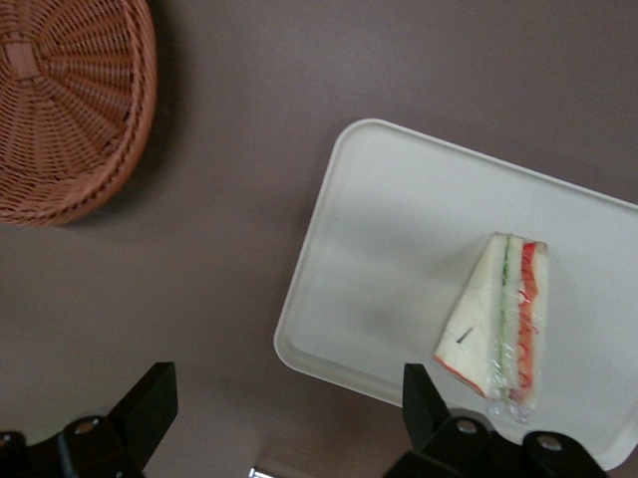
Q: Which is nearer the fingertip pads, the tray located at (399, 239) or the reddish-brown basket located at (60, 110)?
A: The tray
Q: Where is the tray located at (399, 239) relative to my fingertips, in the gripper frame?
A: Right: 3.4in, up: 0.9in, forward: 8.2in
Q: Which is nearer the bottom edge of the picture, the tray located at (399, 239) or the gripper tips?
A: The gripper tips
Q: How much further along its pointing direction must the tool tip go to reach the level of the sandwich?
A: Around 5.4in
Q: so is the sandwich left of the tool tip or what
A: No
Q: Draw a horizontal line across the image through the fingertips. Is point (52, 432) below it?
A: Yes
